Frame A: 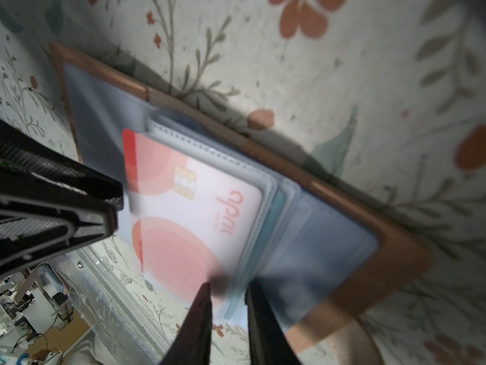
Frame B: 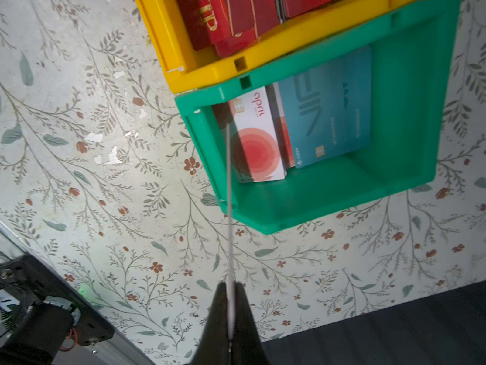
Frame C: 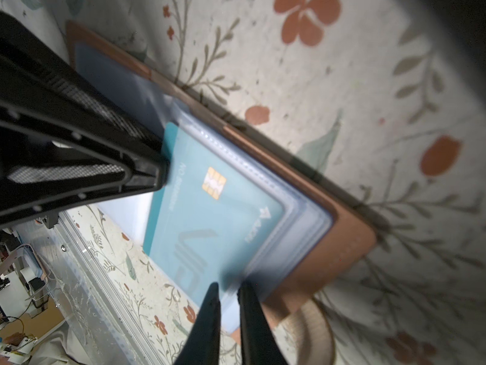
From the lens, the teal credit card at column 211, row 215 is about nine centimetres away.
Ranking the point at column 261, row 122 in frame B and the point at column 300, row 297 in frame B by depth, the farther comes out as the point at column 300, row 297 in frame B.
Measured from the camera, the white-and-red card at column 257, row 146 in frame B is twenty centimetres away.
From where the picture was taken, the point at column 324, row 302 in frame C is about eight centimetres away.
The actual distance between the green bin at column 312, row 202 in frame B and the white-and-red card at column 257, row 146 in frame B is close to seven centimetres.
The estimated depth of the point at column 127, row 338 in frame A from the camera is thirty-three centimetres.
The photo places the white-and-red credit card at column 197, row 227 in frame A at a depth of eight centimetres.
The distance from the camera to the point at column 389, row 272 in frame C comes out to seven centimetres.
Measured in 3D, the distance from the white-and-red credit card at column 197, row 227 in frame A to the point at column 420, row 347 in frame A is nine centimetres.
